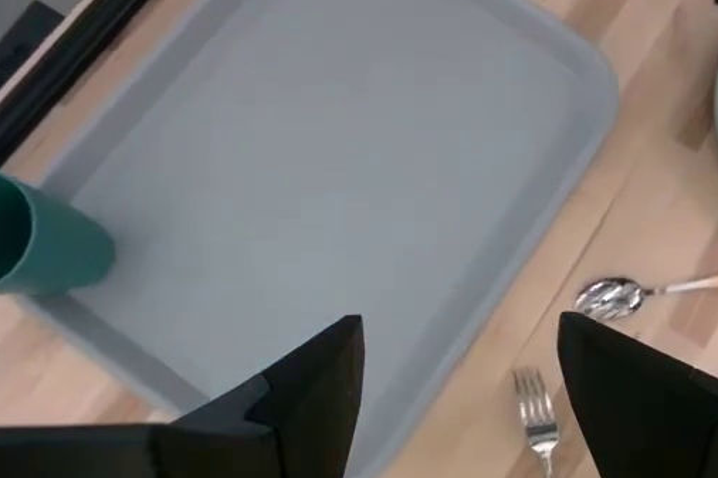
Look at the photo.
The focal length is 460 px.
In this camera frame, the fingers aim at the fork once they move down.
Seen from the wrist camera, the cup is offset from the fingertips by 24.9 cm to the left.
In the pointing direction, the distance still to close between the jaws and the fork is 21.6 cm.
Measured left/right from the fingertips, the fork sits 8.5 cm to the right.
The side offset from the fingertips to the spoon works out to 15.2 cm to the right.
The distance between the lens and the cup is 28.4 cm.
